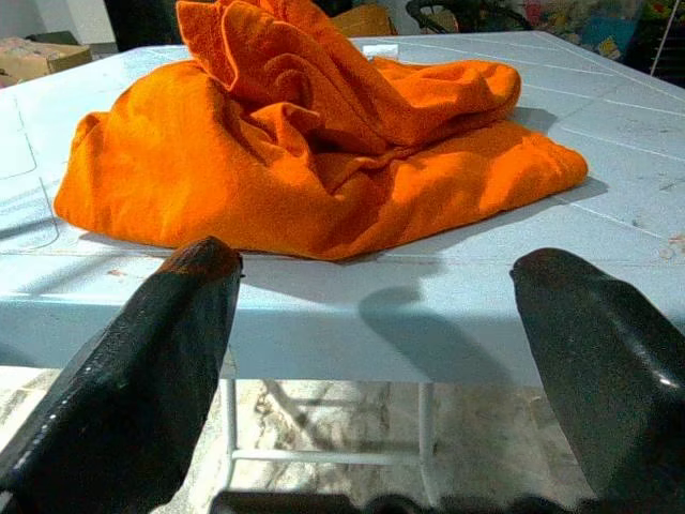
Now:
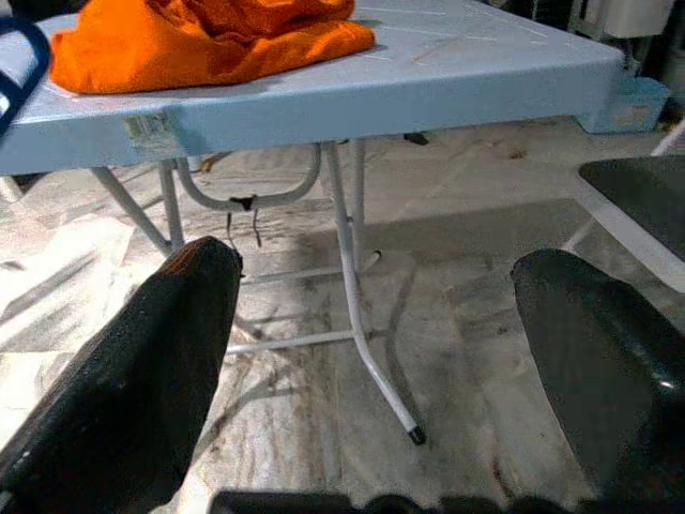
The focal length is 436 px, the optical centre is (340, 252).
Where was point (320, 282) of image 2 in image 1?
hidden
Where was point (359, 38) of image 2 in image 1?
[566, 172]
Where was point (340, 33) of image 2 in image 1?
[533, 161]
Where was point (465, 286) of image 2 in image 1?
hidden
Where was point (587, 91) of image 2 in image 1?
out of view
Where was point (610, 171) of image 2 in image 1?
out of view
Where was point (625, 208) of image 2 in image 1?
out of view
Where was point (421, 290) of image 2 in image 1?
[497, 390]
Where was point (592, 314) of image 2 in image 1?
on the gripper
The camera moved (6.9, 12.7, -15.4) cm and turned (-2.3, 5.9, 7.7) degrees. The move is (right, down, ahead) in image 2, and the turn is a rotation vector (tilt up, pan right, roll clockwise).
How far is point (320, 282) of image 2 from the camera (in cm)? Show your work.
Same point in image 1: hidden, so can't triangulate
Estimated depth ~ 125.2 cm
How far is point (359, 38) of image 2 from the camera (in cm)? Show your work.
Same point in image 1: (566, 172)
Lens distortion: small
Corrected for the turn = (566, 172) rotated by (2.3, -5.9, -7.7) degrees = (500, 132)
Shift in x = 500 - 359 = 141 px
Pixels from centre = 500 - 340 = 160 px
Depth = (focal length * move right - pixels from centre * move ahead) / shift = (436 * 6.9 - 160 * (-15.4)) / 141 = (3008.4 - (-2464)) / 141 = 5472.4 / 141 = 38.8 cm
